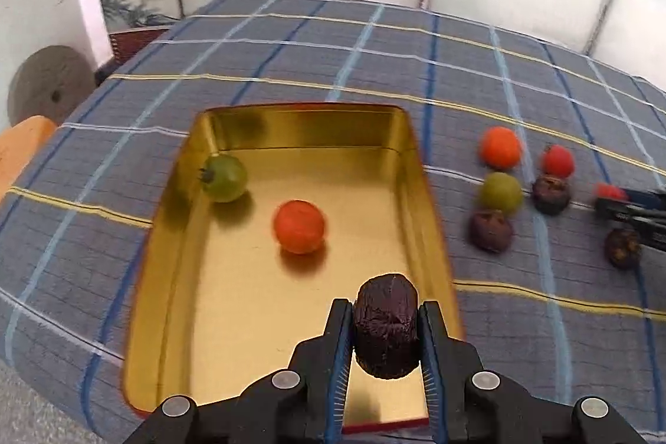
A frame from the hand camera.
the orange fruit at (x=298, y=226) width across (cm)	3.6
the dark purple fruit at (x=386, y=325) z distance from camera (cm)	10.1
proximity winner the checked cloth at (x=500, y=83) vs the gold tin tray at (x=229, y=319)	gold tin tray
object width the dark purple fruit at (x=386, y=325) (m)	0.019
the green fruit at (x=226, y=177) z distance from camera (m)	0.249
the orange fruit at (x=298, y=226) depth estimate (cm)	23.0
